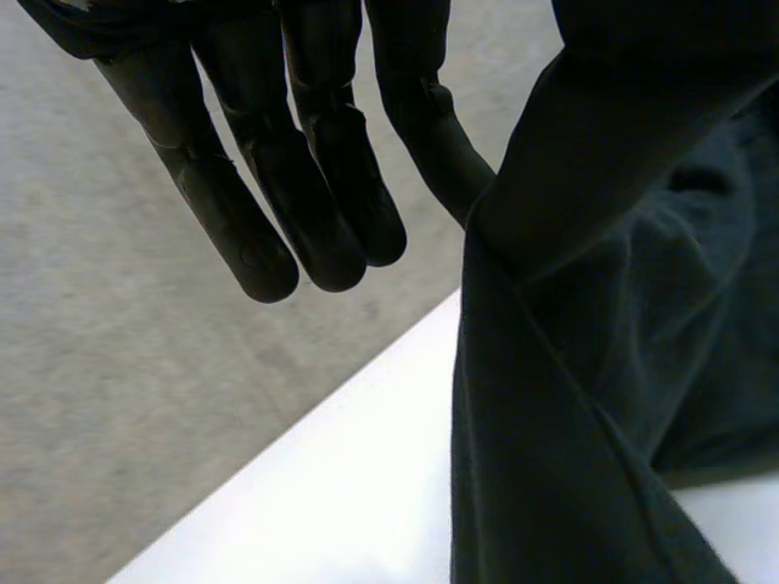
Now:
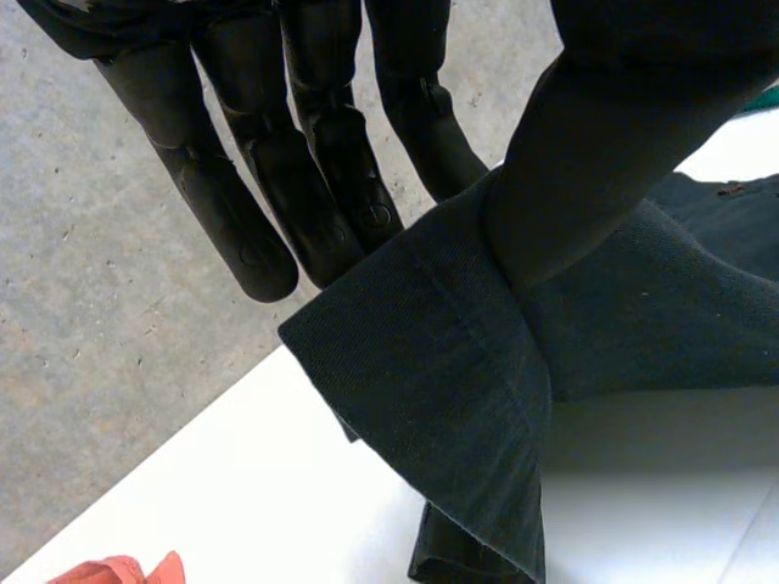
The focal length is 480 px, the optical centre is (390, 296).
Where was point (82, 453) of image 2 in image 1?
[48, 569]
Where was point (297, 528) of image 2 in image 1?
out of view
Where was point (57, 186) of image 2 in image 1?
[65, 309]
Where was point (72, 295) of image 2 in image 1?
[64, 408]
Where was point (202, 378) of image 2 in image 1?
[178, 489]
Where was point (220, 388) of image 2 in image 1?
[195, 499]
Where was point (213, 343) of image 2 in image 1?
[192, 454]
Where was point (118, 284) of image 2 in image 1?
[109, 397]
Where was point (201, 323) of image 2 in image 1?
[182, 434]
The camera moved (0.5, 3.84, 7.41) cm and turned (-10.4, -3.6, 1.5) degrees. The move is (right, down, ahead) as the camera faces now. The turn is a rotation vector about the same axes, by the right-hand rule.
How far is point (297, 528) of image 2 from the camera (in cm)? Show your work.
Match in image 1: out of view, so can't triangulate
Estimated depth ~ 34.9 cm
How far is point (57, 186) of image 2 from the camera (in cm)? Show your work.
Match in image 1: (65, 309)
Lens distortion: small
Corrected for the turn = (65, 309) rotated by (10.4, 3.6, -1.5) degrees = (104, 230)
Parallax in x = 104 - 57 = 47 px
Pixels from centre = 104 - 390 = -286 px
Depth = (focal length * move right - pixels from centre * move ahead) / parallax = (480 * 0.5 - (-286) * 7.41) / 47 = (240 - (-2119.26)) / 47 = 2359.26 / 47 = 50.2 cm
